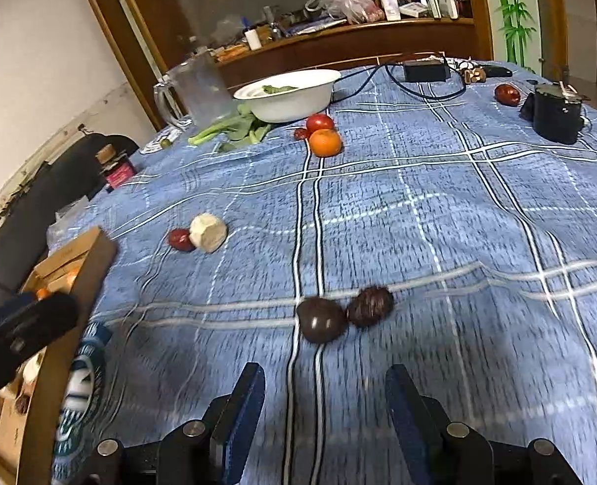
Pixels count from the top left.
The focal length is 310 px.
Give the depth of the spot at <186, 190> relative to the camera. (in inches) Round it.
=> 14in
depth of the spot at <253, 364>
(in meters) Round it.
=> 0.11m
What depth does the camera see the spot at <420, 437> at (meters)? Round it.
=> 0.06m
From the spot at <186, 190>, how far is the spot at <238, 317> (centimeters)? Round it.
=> 22cm
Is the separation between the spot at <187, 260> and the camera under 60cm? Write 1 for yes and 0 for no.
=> 1
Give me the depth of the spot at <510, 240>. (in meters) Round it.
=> 0.15m
